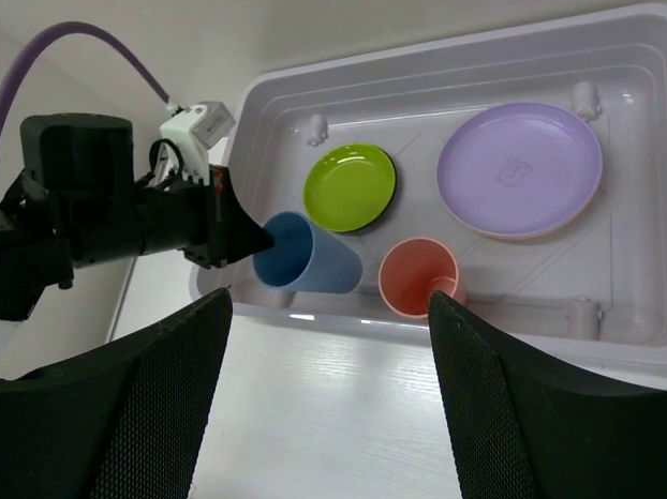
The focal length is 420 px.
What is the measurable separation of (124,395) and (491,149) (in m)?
0.579

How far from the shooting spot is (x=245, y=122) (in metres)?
0.683

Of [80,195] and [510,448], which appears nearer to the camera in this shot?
[510,448]

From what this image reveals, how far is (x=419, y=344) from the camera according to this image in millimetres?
545

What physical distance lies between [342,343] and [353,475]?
6.58 inches

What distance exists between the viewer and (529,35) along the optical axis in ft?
1.642

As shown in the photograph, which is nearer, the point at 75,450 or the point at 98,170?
the point at 75,450

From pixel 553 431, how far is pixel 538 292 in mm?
491

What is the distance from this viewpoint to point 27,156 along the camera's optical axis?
303 mm

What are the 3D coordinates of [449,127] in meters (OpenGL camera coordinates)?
(0.174, 0.182, -0.622)

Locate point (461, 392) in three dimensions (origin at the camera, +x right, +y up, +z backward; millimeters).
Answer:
(32, -36, -105)

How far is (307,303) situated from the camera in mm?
636

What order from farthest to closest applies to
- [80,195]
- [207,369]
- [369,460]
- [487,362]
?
[369,460]
[80,195]
[207,369]
[487,362]

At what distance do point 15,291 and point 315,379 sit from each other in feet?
1.287

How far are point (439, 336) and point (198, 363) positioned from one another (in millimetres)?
71

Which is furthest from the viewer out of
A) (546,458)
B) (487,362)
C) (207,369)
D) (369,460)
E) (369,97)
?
(369,97)

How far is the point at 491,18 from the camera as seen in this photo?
1.688 ft

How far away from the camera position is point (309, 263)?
42.6cm

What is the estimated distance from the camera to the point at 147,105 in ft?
2.744

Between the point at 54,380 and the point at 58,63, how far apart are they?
88.5cm

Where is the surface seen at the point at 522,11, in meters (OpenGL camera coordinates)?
(0.230, 0.290, -0.497)

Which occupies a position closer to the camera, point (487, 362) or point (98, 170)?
point (487, 362)

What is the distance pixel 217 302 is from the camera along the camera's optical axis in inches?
5.29
